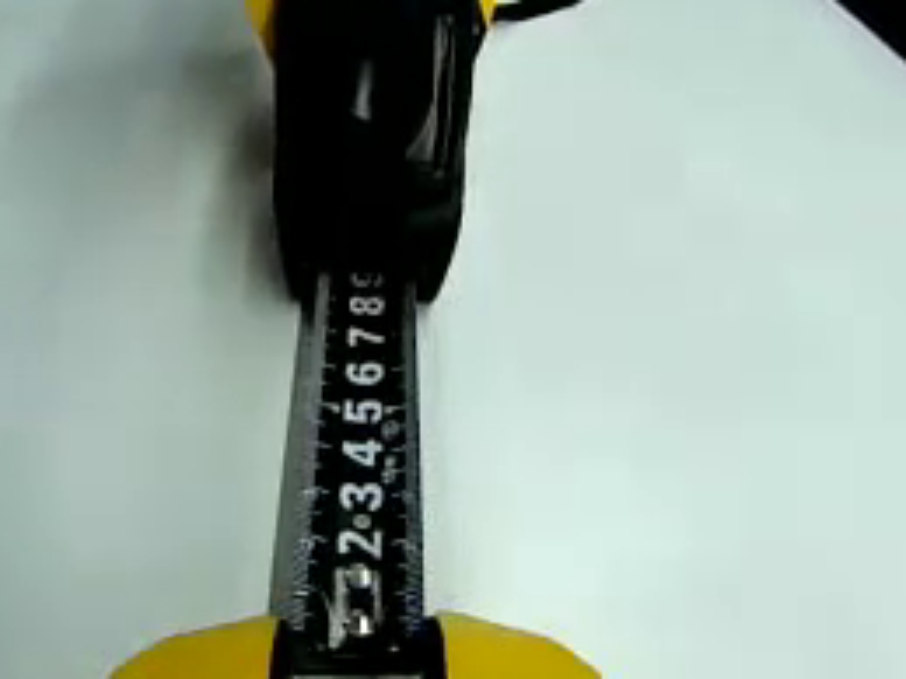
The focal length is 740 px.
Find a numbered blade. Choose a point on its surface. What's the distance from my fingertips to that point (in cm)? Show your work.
Where the fingertips would meet: at (383, 595), depth: about 12.5 cm
Numbered blade: at (355, 603), depth: about 12.2 cm
Ahead = object depth - fingertip depth = 12.2 - 12.5 = -0.3 cm
Right of the fingertips: about -0.5 cm
Down from the fingertips: about 0.0 cm
Straight-line distance = sqrt(ahead^2 + right^2 + down^2) = sqrt((-0.3)^2 + (-0.5)^2 + 0.0^2) = 0.6 cm
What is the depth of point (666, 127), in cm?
26.2
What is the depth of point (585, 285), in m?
0.200
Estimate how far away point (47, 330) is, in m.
0.181
